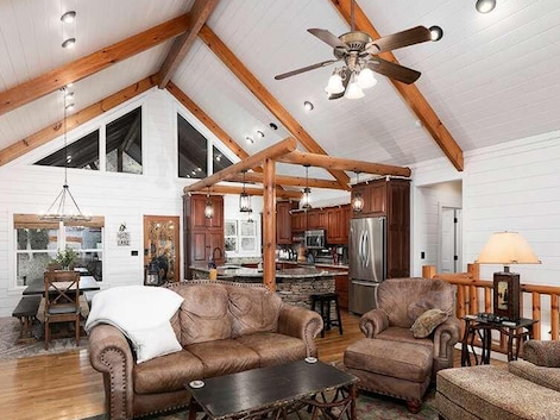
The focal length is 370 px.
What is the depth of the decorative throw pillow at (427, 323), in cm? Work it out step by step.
Opposite edges: (413, 337), (442, 310)
Real size ~ 37.0 cm
Apparent size = sqrt((442 - 413)**2 + (337 - 310)**2) = 40 px
Distance = focal length * real size / apparent size = 370 * 37.0 / 40 = 342.2 cm
